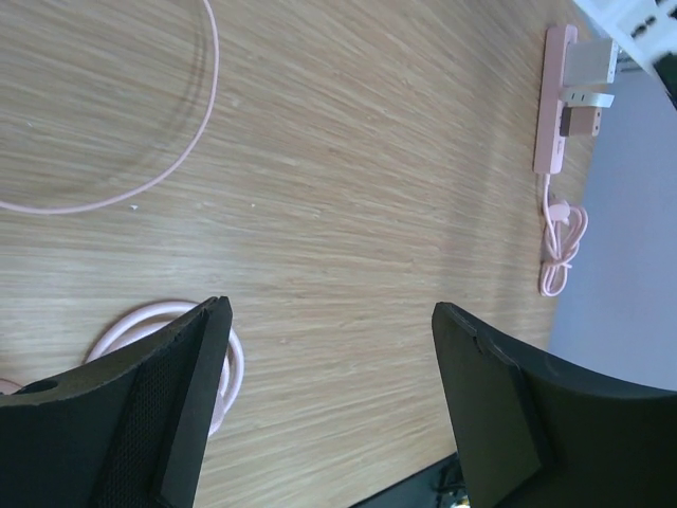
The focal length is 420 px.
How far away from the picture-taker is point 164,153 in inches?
10.00

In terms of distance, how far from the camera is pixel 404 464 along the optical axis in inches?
20.86

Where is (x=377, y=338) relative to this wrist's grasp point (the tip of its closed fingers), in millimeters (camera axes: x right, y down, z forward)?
(43, 68, 288)

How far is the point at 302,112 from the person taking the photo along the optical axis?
318 mm

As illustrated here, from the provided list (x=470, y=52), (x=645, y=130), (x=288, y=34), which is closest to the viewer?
(x=288, y=34)

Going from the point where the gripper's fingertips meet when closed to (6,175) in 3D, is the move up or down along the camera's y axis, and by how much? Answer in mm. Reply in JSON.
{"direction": "up", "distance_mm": 58}

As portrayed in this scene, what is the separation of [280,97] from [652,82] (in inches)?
32.68

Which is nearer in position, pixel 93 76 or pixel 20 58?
pixel 20 58

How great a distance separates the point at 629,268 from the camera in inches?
31.08

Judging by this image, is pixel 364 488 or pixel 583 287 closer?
pixel 364 488

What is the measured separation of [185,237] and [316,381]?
189 millimetres

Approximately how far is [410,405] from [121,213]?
0.404 m

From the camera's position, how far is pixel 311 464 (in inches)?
15.92

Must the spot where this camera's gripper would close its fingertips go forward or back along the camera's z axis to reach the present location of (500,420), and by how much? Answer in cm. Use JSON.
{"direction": "back", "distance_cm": 5.9}

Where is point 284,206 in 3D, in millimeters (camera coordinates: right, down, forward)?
(-43, -38, 323)

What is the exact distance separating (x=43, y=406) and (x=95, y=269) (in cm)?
21.2

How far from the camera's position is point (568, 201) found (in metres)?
0.762

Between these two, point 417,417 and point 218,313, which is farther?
point 417,417

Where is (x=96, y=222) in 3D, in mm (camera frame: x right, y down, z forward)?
(-139, -19, 235)

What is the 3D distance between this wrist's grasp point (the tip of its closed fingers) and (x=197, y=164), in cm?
16.9

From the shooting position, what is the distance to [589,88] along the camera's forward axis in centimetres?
55.0

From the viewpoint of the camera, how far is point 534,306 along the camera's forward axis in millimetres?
743

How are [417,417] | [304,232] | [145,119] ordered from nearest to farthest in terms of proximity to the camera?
[145,119] < [304,232] < [417,417]

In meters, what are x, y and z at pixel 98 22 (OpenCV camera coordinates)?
(-0.128, -0.124, 0.218)

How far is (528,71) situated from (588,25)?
0.759 feet

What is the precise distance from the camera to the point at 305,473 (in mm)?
400

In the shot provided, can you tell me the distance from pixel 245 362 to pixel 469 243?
33.3cm
